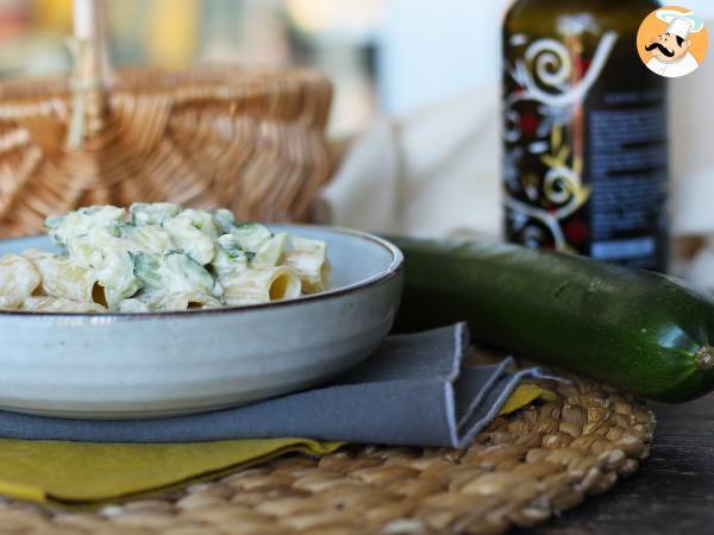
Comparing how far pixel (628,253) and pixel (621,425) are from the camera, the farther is pixel (628,253).
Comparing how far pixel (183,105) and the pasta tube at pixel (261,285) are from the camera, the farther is pixel (183,105).
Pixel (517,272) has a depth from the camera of 97.3 cm.
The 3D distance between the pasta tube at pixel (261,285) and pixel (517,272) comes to 18.5 cm.
